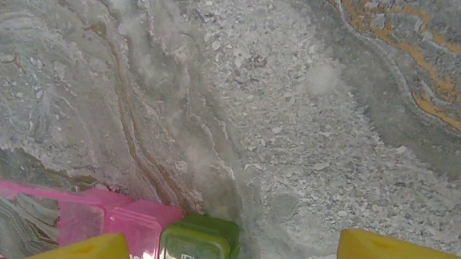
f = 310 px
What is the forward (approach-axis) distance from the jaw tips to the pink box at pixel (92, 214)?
Approximately 41 mm.
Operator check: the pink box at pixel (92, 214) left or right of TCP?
Left.
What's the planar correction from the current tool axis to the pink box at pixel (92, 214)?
Left: 64 mm, down: 22 mm.
